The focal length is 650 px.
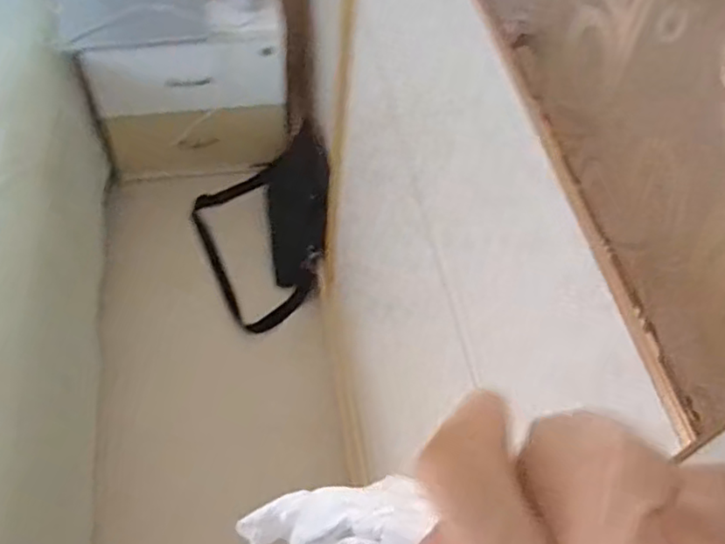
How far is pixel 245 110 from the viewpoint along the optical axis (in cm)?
181.4

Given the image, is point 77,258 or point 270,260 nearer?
point 77,258

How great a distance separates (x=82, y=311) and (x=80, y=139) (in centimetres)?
44.7

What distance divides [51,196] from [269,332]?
61.1 cm

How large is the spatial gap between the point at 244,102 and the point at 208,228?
14.39 inches

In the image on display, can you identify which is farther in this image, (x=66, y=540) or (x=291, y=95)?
(x=291, y=95)

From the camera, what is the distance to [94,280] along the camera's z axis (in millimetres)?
1507

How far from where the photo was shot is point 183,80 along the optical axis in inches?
68.14

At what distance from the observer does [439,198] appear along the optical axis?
661 mm

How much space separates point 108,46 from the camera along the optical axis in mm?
1613

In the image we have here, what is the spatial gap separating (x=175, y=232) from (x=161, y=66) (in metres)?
0.45

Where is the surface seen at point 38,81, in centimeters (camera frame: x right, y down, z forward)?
(-75.2, -44.0, 147.8)

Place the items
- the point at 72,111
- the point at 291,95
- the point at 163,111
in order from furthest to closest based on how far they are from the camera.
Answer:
1. the point at 291,95
2. the point at 163,111
3. the point at 72,111

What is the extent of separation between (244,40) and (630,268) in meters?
1.55

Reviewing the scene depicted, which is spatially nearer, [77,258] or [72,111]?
[77,258]

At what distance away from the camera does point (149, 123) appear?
174.9cm

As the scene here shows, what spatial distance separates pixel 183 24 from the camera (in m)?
1.67

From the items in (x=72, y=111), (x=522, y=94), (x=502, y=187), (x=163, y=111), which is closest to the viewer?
(x=522, y=94)

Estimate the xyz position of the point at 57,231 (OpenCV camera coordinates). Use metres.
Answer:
(-0.656, -0.088, 1.347)

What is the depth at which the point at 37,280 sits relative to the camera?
1.30 meters

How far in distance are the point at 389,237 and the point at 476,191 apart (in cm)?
36.7

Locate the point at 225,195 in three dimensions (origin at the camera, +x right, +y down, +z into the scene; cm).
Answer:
(-41.6, -22.8, 194.1)

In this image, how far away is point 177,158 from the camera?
5.966 feet
